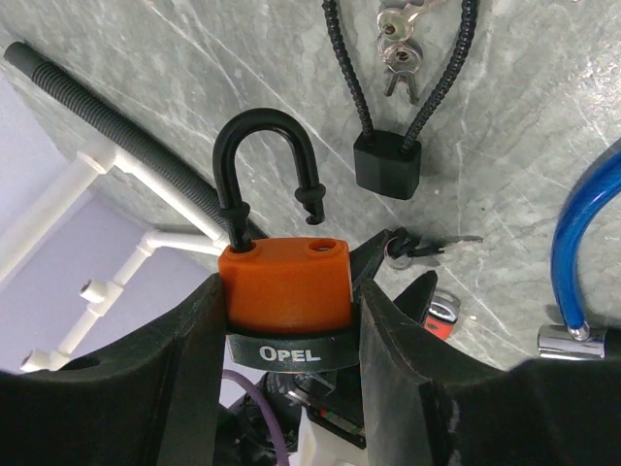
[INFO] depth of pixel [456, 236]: 27.3 cm
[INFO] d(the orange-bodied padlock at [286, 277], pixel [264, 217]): 31.5 cm
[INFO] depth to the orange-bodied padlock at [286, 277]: 12.8 cm
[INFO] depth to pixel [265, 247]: 13.8 cm
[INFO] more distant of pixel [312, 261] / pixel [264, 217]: pixel [264, 217]
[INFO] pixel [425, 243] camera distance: 30.4 cm
